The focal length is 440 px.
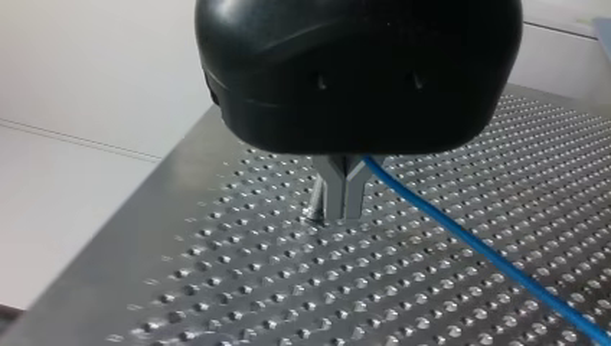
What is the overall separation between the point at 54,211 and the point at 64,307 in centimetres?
113.8

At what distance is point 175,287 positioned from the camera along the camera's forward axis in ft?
0.842

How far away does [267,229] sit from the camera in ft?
1.044

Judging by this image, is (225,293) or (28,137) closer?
(225,293)

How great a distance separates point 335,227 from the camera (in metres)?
0.333

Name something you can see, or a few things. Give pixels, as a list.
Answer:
- cable (469, 240)

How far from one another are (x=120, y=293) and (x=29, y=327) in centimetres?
4.5

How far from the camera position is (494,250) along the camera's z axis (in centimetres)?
34.8

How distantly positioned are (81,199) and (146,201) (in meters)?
1.104

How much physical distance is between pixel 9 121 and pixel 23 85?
171mm

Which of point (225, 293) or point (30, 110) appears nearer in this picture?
point (225, 293)

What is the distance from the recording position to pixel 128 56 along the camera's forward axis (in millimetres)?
1296

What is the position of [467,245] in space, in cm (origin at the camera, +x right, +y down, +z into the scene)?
(12.4, 4.7, 34.6)

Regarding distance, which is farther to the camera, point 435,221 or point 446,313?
point 435,221

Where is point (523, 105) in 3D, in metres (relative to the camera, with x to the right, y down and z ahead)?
(0.315, -0.119, 0.650)

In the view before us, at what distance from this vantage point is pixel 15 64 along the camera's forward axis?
4.464 feet

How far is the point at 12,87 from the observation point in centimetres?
140.8

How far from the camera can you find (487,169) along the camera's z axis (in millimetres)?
460
